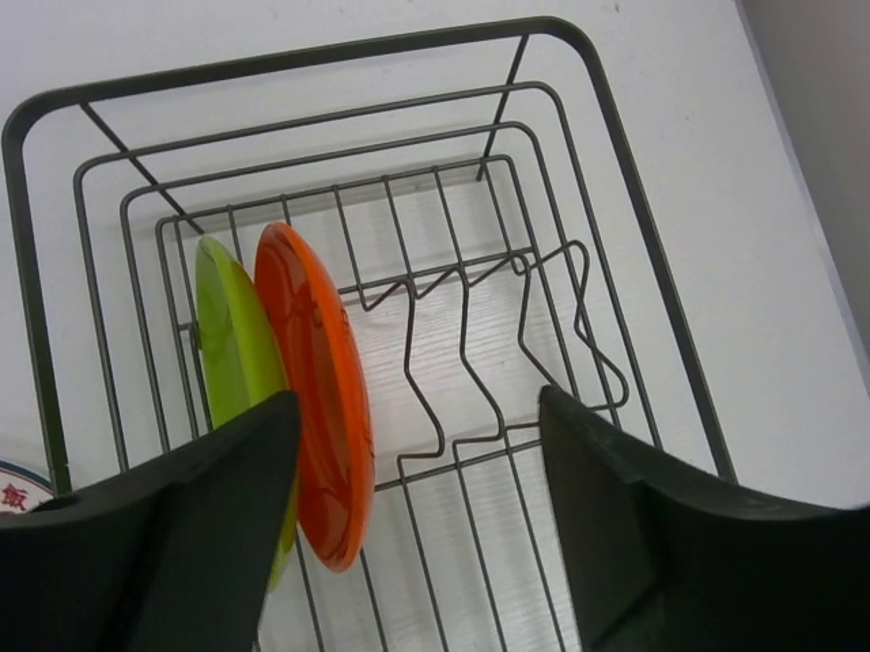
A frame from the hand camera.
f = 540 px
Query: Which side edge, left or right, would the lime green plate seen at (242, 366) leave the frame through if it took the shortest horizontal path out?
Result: Left.
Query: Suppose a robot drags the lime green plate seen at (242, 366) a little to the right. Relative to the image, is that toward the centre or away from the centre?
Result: Toward the centre.
